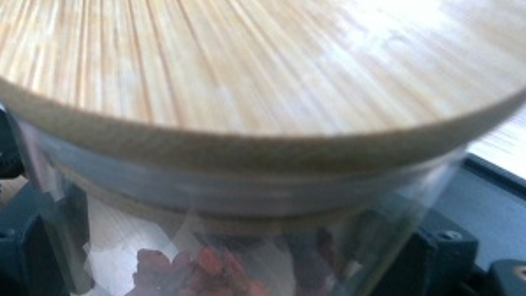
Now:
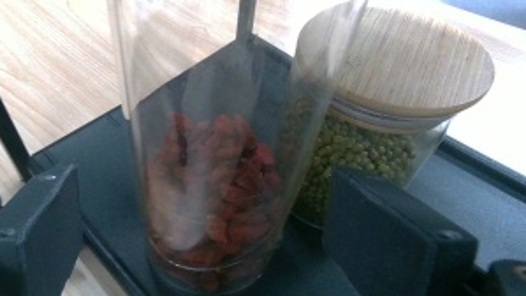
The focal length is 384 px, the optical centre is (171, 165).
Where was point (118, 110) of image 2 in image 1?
hidden
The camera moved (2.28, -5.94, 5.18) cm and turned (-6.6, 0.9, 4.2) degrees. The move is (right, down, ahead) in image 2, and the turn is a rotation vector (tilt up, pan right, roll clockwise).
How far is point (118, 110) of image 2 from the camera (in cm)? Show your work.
Same point in image 1: hidden, so can't triangulate
Estimated depth ~ 25.7 cm
